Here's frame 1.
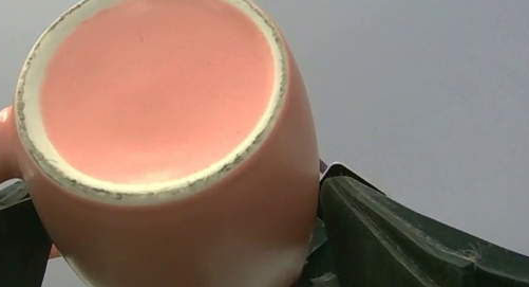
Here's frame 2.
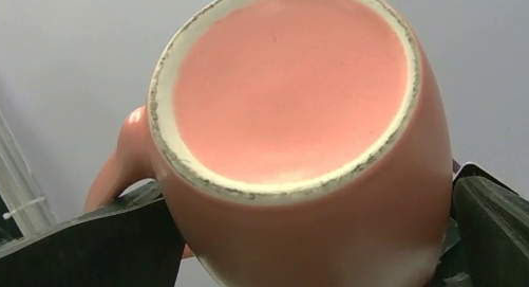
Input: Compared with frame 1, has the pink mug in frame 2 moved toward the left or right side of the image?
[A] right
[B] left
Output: [A] right
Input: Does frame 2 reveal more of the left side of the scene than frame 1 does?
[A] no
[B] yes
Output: [B] yes
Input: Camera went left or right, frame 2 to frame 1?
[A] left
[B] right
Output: [B] right
